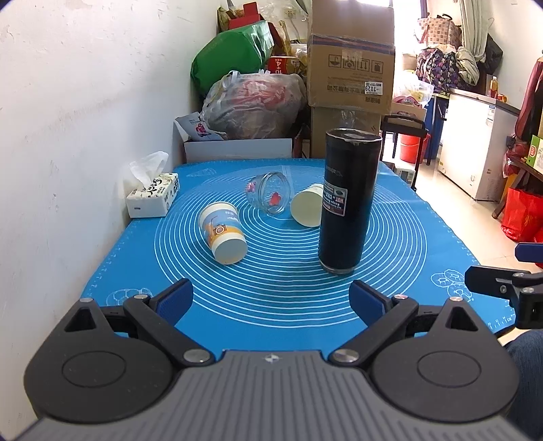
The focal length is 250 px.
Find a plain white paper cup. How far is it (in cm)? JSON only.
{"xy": [307, 209], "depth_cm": 45.8}
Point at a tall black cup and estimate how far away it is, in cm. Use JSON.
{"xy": [349, 200], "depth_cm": 29.1}
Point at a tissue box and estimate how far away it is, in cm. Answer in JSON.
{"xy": [152, 198], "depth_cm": 48.4}
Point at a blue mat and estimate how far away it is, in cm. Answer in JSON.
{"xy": [278, 305], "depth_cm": 31.6}
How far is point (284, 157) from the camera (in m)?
0.81
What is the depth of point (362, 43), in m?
0.58
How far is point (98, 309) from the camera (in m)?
0.08
